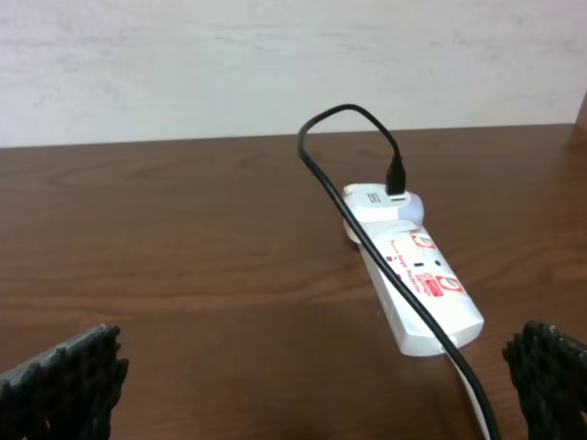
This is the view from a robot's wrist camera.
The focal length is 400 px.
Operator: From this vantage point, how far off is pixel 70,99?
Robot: approx. 22.0 inches
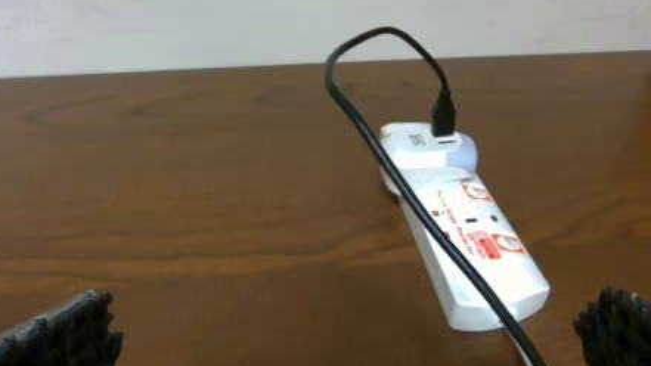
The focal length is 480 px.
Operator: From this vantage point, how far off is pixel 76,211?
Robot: approx. 15.2 inches
